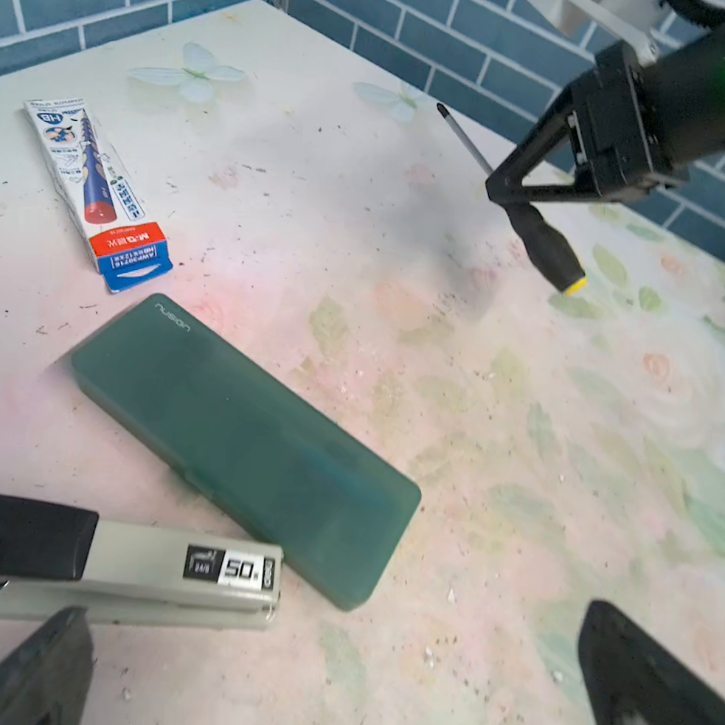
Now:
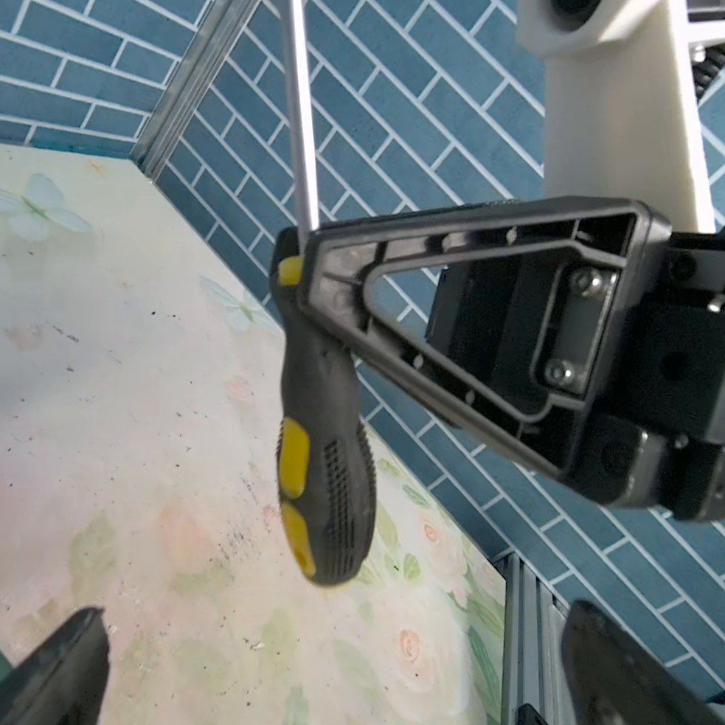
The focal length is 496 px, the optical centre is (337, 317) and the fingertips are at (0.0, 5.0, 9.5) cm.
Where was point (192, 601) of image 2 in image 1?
[420, 348]
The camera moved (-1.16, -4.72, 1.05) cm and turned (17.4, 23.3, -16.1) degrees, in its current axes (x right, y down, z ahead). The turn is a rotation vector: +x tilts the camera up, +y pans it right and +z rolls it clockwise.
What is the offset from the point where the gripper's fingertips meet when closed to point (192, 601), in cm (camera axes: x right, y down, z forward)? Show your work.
In image 1: (420, 348)
Lens distortion: small, but non-square pixels can throw off triangulation
Depth ≈ 31.3 cm
Right of the camera ≈ -9.1 cm
Down from the camera ≈ 16.7 cm
From the fingertips = (right, down, depth) − fingertips = (-9.1, 16.7, 31.3) − (0.0, 5.0, 9.5) = (-9.1, 11.7, 21.8) cm
Would the fingertips close on that exact spot? no
